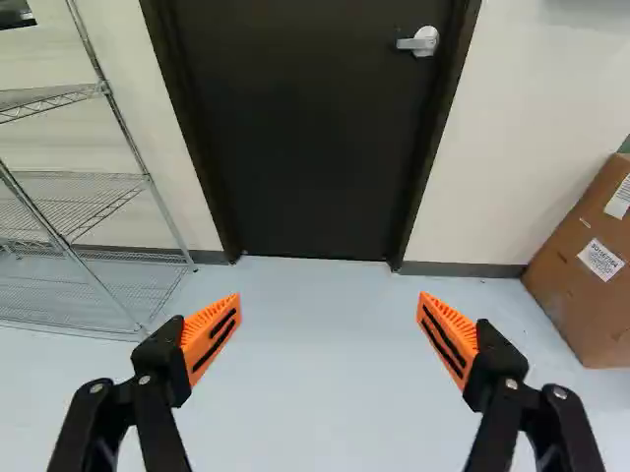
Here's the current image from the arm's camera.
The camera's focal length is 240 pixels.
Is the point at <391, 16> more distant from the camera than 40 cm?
yes
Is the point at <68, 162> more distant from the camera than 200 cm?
no
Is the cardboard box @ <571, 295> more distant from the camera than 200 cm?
no
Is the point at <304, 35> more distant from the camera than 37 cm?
yes
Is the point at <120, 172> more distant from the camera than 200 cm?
no
